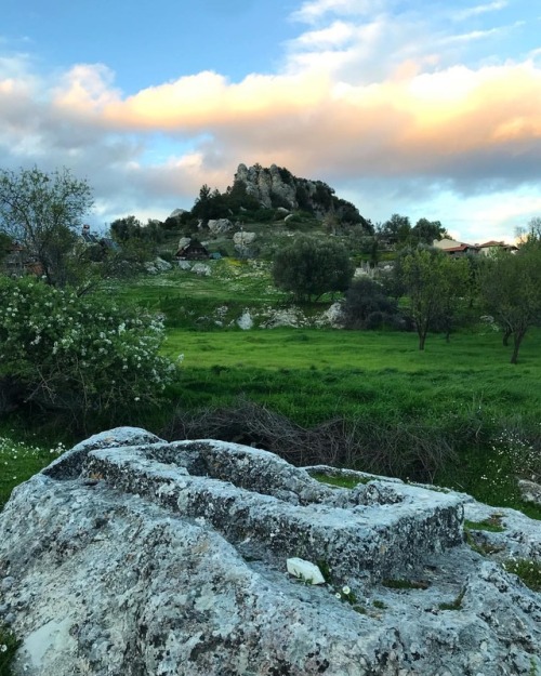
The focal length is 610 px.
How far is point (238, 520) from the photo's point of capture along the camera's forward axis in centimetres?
607

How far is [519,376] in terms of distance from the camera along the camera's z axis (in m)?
30.2

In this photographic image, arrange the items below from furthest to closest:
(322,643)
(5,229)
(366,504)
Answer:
(5,229) > (366,504) > (322,643)

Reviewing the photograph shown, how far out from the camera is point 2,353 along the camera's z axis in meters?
21.0

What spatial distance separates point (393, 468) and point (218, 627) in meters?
14.7

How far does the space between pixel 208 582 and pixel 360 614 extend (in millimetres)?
1273

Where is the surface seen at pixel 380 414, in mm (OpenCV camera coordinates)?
(3952, 2764, 21984)

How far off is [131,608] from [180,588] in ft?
1.77

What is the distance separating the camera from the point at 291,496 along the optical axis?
7.07m

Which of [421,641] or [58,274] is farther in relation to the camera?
[58,274]

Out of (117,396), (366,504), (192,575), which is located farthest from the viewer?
(117,396)

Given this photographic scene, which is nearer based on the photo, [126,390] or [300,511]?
[300,511]

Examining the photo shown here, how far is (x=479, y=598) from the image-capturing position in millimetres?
5023

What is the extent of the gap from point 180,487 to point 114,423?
53.8 ft

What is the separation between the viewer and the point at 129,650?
5043 mm

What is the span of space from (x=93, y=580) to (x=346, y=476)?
5959 millimetres

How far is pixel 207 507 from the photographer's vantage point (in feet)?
20.6

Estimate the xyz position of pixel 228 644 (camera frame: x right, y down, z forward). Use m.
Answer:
(-0.31, 2.30, 4.59)

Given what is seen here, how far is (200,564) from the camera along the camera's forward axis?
17.4 feet

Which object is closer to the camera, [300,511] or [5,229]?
[300,511]

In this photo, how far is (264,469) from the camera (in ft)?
24.8

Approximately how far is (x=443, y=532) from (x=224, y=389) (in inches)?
791

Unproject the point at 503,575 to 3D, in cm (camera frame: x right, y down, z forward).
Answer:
(204, 208, 534)
